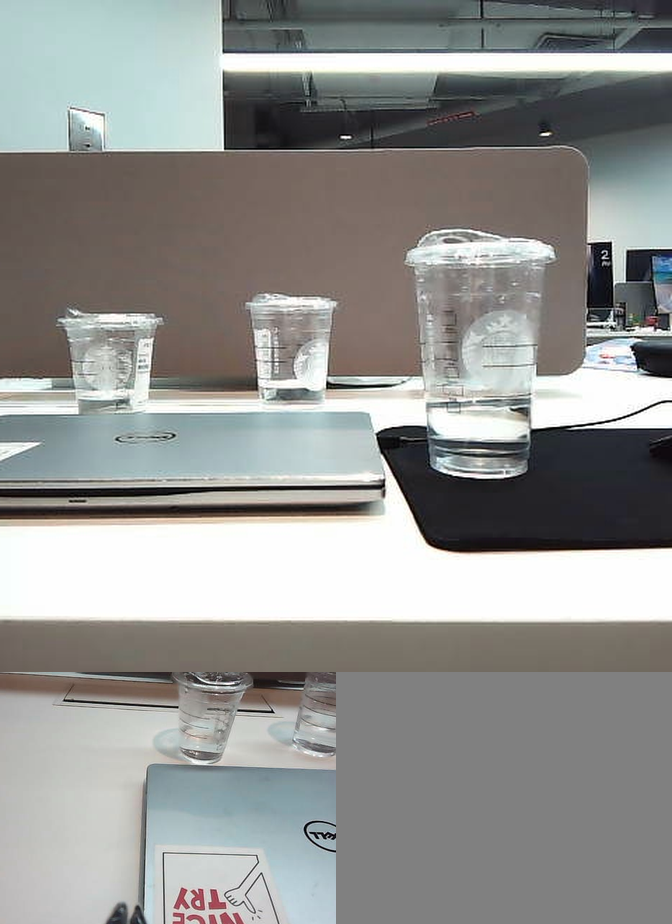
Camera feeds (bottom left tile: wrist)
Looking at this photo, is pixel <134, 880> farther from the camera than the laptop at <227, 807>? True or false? false
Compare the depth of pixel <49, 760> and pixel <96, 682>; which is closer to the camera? pixel <49, 760>
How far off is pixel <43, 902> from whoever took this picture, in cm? 24.3 cm
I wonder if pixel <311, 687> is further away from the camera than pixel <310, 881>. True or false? true
